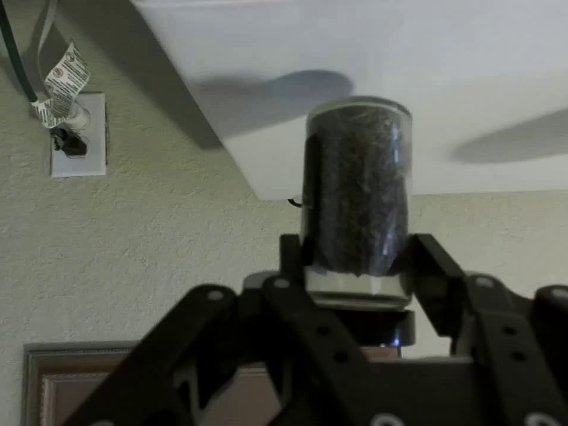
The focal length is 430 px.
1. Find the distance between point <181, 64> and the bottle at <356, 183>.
Roughly 8.5 centimetres.
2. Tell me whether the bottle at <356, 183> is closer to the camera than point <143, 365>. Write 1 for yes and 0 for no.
0
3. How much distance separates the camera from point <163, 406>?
Roughly 8.2 centimetres.
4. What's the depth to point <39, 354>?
Roughly 50.2 centimetres.
